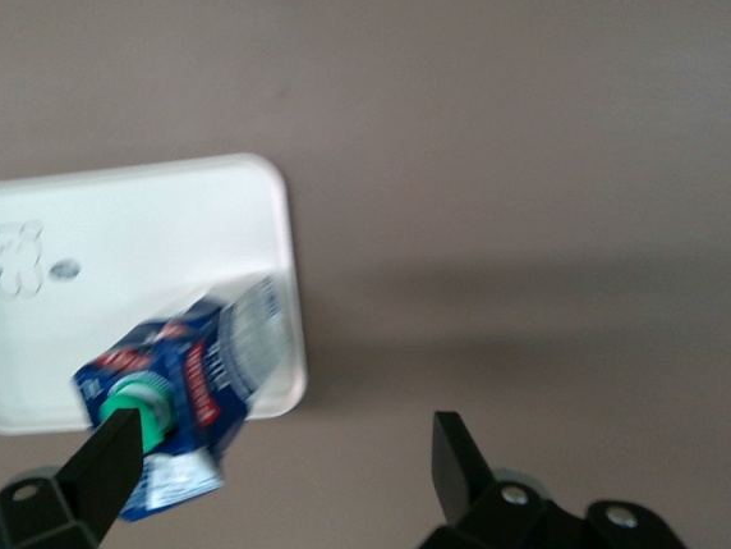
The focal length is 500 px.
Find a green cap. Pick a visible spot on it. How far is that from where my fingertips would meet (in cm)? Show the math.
Where the fingertips would meet: at (292, 424), depth ≈ 16.4 cm
Green cap: at (145, 392), depth ≈ 22.2 cm
Ahead = object depth - fingertip depth = 22.2 - 16.4 = 5.8 cm
Right of the fingertips ≈ -7.0 cm
Down from the fingertips ≈ 0.7 cm
Distance = sqrt(ahead^2 + right^2 + down^2) = sqrt(5.8^2 + (-7.0)^2 + 0.7^2) = 9.1 cm
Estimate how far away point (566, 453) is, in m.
0.411
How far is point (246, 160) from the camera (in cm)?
40.5
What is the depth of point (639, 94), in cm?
37.2
